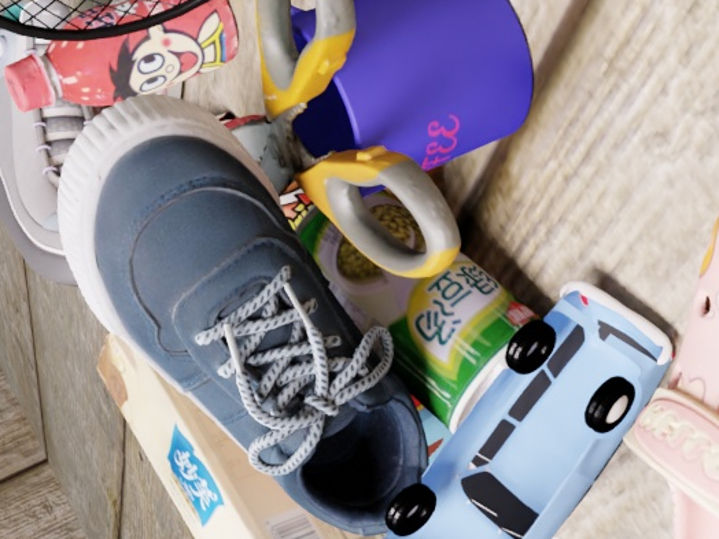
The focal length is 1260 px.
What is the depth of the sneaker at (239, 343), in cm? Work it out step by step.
Edge pixels: (86, 123), (384, 516)
True span parallel to the image plane: about 20.2 cm
Apparent span = sqrt((384 - 86)^2 + (516 - 123)^2) = 493 px
Depth = focal length * true span / apparent span = 1260 * 20.2 / 493 = 51.6 cm
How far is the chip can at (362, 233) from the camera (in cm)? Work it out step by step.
Edge pixels: (243, 117), (385, 337)
True span parallel to the image plane: about 14.7 cm
Apparent span = sqrt((385 - 243)^2 + (337 - 117)^2) = 262 px
Depth = focal length * true span / apparent span = 1260 * 14.7 / 262 = 70.7 cm
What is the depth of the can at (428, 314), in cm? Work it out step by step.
Edge pixels: (293, 207), (496, 377)
True span parallel to the image plane: about 12.4 cm
Apparent span = sqrt((496 - 293)^2 + (377 - 207)^2) = 265 px
Depth = focal length * true span / apparent span = 1260 * 12.4 / 265 = 59.0 cm
